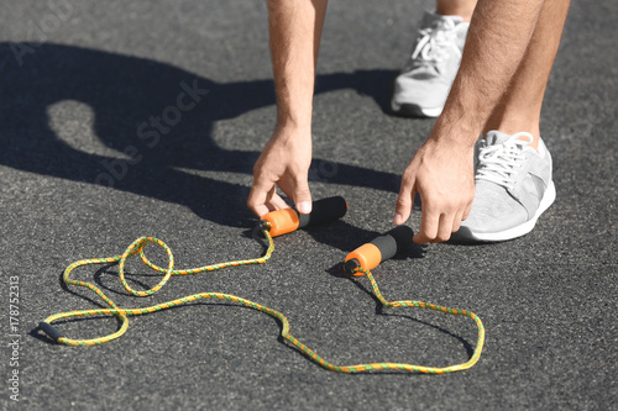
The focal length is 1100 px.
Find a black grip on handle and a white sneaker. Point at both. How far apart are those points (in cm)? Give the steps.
Black grip on handle: pixel (323, 211), depth ≈ 180.2 cm
White sneaker: pixel (508, 188), depth ≈ 181.8 cm
Gap across the image ≈ 30.8 cm
Depth gap = 181.8 − 180.2 = 1.6 cm
Distance = √(gap across the image² + depth gap²) = √(30.8² + 1.6²) = 30.8 cm
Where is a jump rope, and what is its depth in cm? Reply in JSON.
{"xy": [268, 230], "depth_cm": 175.3}
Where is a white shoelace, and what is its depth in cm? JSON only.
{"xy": [503, 161], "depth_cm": 183.7}
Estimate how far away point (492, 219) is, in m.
1.77
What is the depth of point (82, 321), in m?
1.58
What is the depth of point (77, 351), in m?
1.53
